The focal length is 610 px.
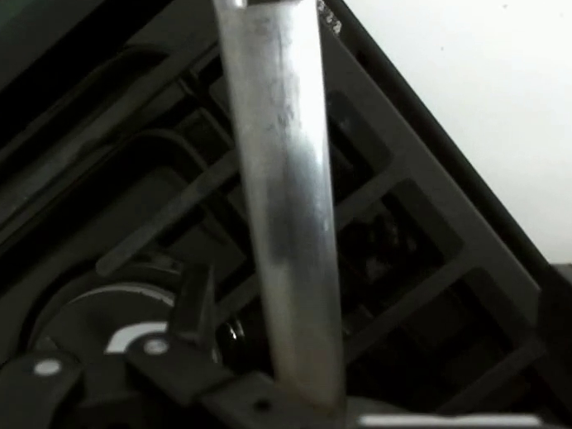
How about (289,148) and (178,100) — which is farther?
(178,100)

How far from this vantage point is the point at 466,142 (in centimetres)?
31.7

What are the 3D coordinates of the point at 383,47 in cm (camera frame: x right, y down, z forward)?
(5.0, -8.6, 31.3)

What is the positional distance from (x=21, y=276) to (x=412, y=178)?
23.0 cm

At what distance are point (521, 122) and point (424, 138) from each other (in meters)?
0.052

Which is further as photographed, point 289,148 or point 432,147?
point 432,147

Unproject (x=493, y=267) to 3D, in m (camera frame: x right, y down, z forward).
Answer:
(0.095, 0.024, 0.282)

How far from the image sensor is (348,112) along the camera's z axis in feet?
0.938

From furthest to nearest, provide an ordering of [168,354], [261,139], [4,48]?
1. [4,48]
2. [261,139]
3. [168,354]

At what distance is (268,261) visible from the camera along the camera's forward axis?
19.8 centimetres

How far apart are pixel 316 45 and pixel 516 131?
0.558ft

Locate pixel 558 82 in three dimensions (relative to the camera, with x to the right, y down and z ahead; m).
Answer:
(0.137, -0.067, 0.312)

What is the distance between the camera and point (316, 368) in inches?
8.10

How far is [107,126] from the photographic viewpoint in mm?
282

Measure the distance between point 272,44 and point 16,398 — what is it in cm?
12.0

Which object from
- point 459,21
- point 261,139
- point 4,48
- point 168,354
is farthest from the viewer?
point 459,21

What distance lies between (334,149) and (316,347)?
12.6 centimetres

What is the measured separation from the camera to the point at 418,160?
0.935 feet

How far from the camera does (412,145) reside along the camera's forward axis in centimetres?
28.3

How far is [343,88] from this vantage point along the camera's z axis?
10.90 inches

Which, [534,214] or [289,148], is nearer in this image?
[289,148]

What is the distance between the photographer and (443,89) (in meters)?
0.314
